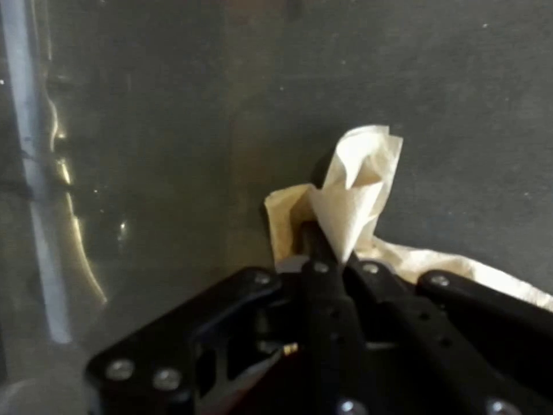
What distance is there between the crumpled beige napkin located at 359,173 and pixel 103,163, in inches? 4.4 inches
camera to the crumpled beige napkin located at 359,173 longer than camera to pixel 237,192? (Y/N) N
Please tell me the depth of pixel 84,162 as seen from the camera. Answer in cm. 18.4 centimetres
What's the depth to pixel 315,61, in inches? 6.4 inches
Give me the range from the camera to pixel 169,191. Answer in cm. 18.2 centimetres
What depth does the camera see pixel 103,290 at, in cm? 19.7 centimetres
